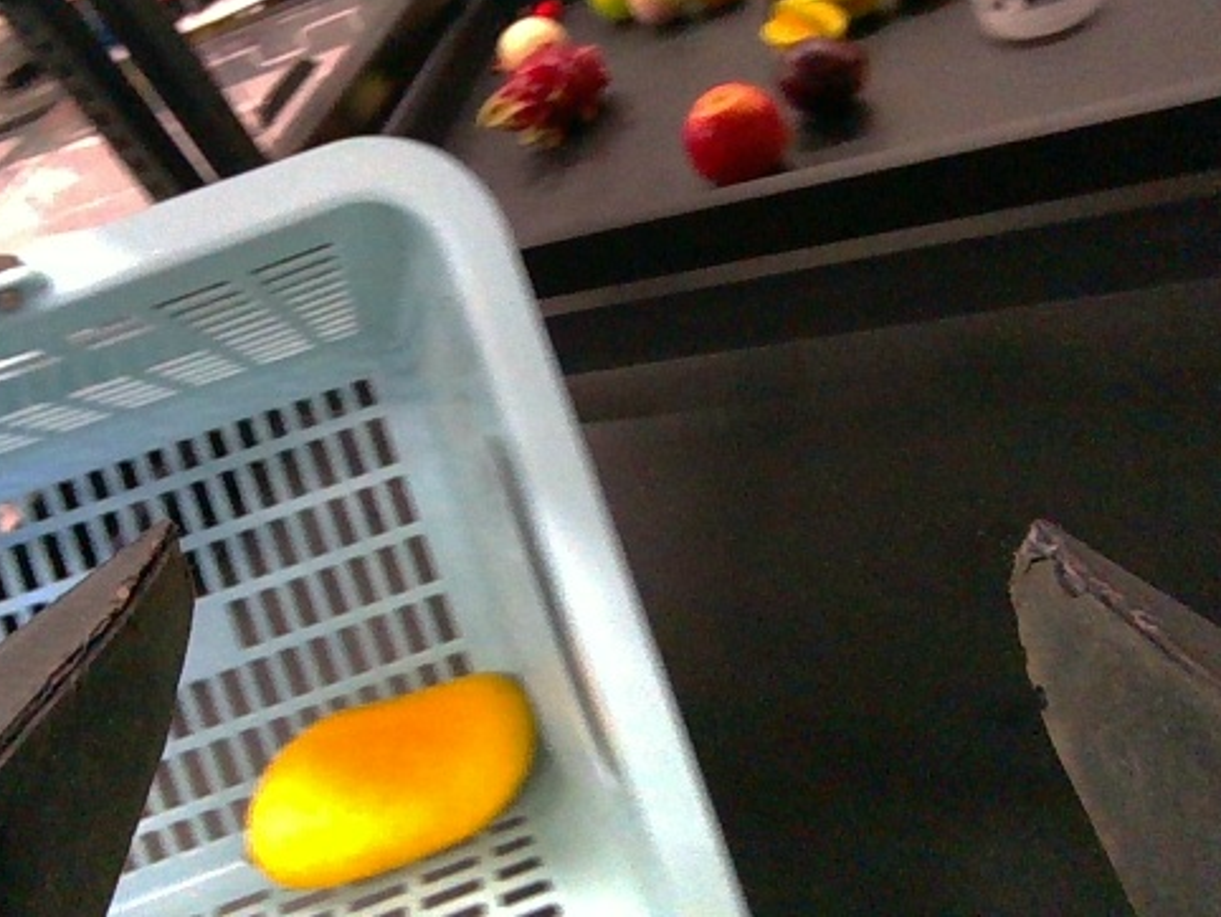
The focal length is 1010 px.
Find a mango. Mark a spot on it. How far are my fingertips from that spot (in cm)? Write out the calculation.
Where the fingertips would meet: at (574, 547), depth ≈ 10.0 cm
Mango: at (393, 778), depth ≈ 38.7 cm
Ahead = object depth - fingertip depth = 38.7 - 10.0 = 28.7 cm
Right of the fingertips ≈ -4.7 cm
Down from the fingertips ≈ 15.4 cm
Distance = sqrt(ahead^2 + right^2 + down^2) = sqrt(28.7^2 + (-4.7)^2 + 15.4^2) = 32.9 cm
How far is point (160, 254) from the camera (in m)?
0.254
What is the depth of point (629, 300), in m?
0.792
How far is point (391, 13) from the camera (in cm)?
135.2
